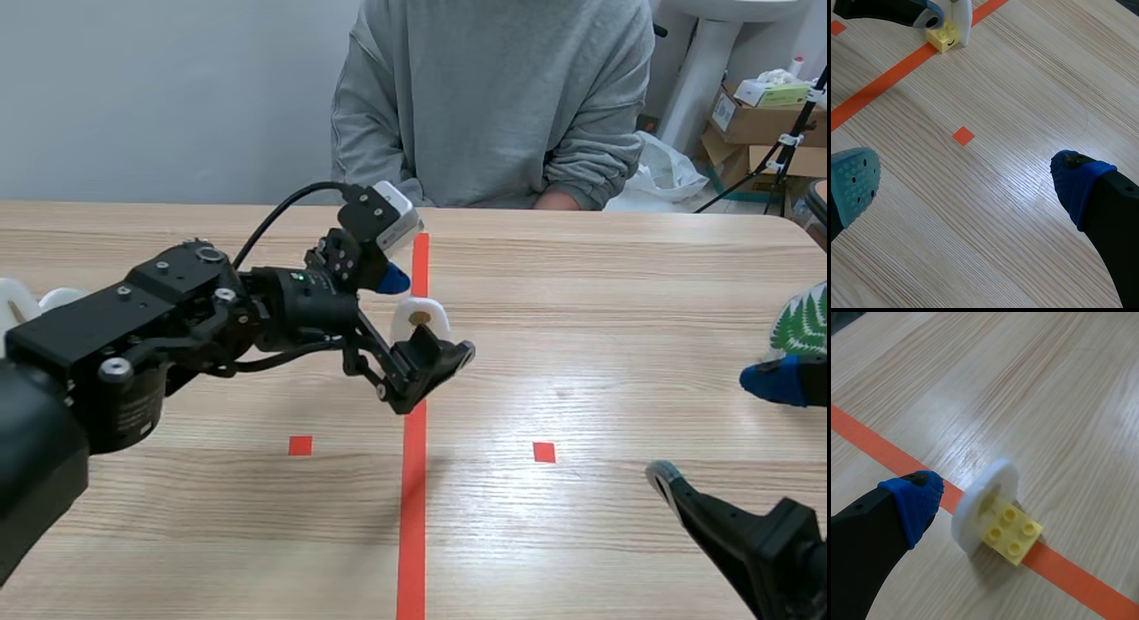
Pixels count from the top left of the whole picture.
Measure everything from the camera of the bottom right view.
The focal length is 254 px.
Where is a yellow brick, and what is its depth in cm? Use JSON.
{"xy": [1011, 533], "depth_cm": 17.7}
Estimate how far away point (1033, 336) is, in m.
0.300
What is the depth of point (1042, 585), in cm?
18.2
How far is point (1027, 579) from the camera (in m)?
0.184
